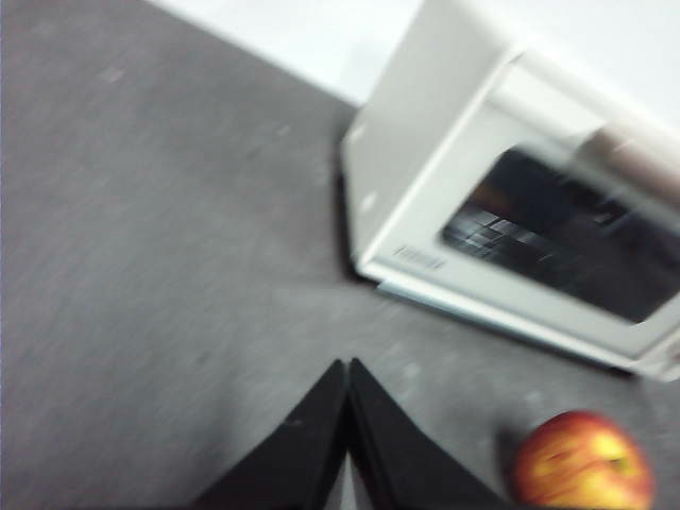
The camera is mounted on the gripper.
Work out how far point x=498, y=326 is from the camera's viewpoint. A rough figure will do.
The depth is 0.42 metres.

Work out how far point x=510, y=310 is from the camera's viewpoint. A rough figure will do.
The depth is 0.41 metres.

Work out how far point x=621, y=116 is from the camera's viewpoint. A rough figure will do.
The depth is 0.30 metres.

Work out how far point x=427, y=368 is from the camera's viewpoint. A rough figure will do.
The depth is 0.36 metres.

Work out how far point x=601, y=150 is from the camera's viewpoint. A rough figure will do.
The depth is 0.31 metres.

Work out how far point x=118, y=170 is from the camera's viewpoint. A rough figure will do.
The depth is 0.36 metres.

